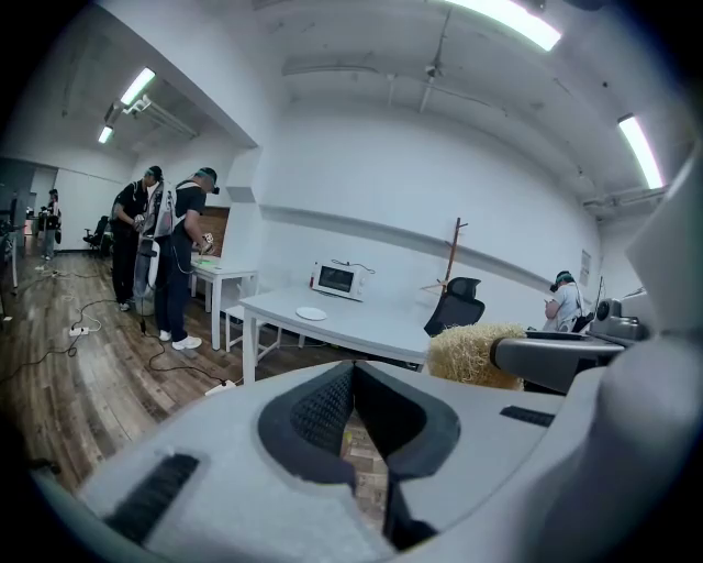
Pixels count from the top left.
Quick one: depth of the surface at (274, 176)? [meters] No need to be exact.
1.6
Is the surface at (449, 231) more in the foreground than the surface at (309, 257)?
yes
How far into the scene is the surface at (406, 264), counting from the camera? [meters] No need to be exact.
1.7
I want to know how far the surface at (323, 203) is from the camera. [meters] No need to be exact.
1.6
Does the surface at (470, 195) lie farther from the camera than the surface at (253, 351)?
yes
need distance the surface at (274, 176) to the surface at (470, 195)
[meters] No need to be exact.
2.2
